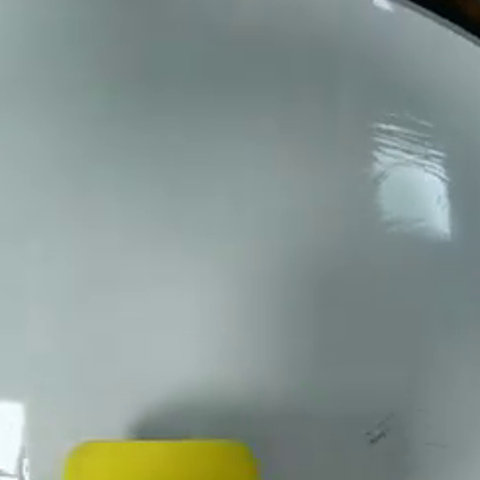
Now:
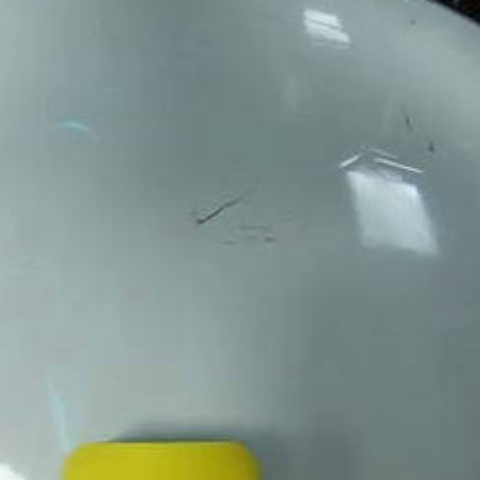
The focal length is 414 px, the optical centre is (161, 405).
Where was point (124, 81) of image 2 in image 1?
[316, 237]
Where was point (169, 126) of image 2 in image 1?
[357, 323]
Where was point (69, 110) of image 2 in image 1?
[262, 274]
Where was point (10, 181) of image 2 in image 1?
[205, 369]
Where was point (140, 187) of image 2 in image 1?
[329, 402]
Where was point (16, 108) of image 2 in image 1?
[198, 249]
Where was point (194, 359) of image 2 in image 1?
out of view
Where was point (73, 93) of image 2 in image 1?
[263, 243]
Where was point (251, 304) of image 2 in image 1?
out of view
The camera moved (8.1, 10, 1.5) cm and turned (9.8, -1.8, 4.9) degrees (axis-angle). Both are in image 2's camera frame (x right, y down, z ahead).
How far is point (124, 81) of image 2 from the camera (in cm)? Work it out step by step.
Same point in image 1: (316, 237)
Lens distortion: too large to triangulate
Depth ≈ 14.6 cm
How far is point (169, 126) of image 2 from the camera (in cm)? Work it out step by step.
Same point in image 1: (357, 323)
Lens distortion: too large to triangulate
Depth ≈ 14.2 cm
